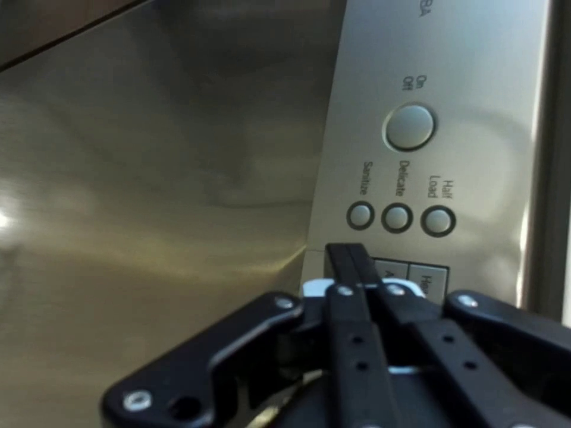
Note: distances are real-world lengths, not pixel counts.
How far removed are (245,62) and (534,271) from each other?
0.210 m

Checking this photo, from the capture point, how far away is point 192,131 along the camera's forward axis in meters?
0.315

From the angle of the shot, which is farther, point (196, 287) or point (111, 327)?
point (111, 327)

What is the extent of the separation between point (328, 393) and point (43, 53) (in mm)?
565

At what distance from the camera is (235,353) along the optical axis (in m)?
0.099

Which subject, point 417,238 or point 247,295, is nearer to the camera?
point 417,238

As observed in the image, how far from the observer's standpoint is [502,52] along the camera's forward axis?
7.35 inches

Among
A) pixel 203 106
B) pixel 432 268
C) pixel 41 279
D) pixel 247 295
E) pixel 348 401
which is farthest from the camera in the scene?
pixel 41 279

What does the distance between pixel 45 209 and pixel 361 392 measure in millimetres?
462

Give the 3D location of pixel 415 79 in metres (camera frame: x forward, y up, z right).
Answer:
(0.202, 0.061, 0.059)

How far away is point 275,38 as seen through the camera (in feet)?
0.909

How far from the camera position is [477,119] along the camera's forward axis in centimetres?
18.6

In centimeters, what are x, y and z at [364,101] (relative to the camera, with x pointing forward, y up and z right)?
(21.2, 5.4, 3.8)

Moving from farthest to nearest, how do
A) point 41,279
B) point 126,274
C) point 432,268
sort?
point 41,279 > point 126,274 > point 432,268

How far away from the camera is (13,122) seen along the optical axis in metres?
0.541

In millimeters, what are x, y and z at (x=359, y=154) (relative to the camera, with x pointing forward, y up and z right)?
(207, 28, 35)

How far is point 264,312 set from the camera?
0.115m

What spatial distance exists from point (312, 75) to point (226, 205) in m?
0.096

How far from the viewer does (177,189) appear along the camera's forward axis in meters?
0.315

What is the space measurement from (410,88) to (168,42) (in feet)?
0.749

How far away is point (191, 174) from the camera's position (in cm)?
30.8

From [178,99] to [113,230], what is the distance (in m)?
0.124

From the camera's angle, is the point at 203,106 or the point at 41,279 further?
the point at 41,279
